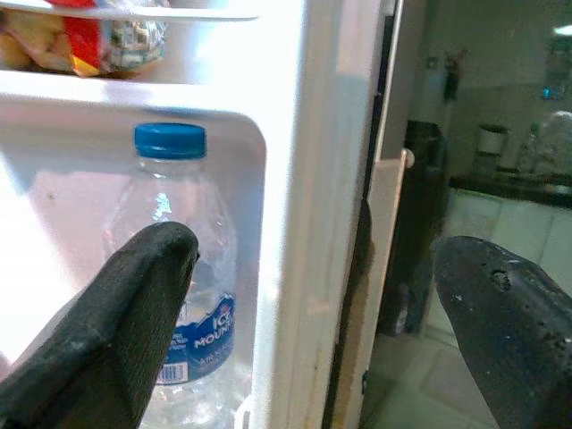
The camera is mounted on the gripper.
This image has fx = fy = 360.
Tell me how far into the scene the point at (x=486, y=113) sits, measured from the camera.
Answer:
I'd say 875 mm.
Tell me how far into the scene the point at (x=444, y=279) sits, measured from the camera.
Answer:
I'd say 96 mm.
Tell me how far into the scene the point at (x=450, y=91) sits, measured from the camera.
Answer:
I'd say 877 mm.
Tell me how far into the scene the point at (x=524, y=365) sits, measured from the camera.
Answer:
I'd say 66 mm.
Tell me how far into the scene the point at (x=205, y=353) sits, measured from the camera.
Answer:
I'd say 179 mm.
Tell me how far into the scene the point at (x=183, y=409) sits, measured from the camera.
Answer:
I'd say 192 mm.
